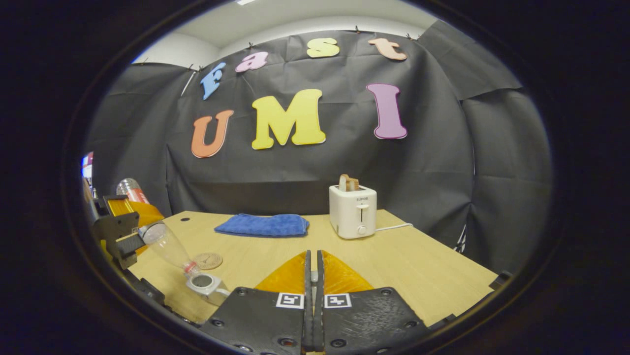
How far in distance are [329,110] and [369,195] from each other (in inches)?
18.35

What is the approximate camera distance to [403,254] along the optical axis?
34.5 centimetres

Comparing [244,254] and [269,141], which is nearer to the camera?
[244,254]

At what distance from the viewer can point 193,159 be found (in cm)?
78.8

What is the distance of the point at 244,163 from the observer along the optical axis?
0.75 m

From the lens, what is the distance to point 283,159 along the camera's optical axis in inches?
28.06

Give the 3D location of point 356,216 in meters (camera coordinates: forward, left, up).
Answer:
(0.451, -0.128, -0.075)

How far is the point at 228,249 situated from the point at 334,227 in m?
0.37

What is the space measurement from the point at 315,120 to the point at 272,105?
0.25 meters

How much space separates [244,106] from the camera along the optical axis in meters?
0.72

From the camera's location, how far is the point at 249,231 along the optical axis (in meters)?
0.53

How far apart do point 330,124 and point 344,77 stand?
30.7cm

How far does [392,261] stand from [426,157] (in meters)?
0.53

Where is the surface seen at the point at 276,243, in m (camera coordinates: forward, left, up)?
(0.485, 0.112, -0.181)

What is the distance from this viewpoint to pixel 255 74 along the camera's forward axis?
0.67m

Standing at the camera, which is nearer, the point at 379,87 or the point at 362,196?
the point at 362,196

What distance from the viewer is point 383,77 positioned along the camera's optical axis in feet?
1.73

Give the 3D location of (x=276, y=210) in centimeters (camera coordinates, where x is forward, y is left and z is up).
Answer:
(77.1, 17.3, -9.8)

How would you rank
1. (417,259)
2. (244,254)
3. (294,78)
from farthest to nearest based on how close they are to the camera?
1. (294,78)
2. (244,254)
3. (417,259)

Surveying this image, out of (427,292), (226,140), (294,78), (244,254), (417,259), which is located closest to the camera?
(427,292)

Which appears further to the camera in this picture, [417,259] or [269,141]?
[269,141]

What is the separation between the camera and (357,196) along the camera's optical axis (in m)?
0.44

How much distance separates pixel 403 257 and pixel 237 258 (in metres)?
0.44
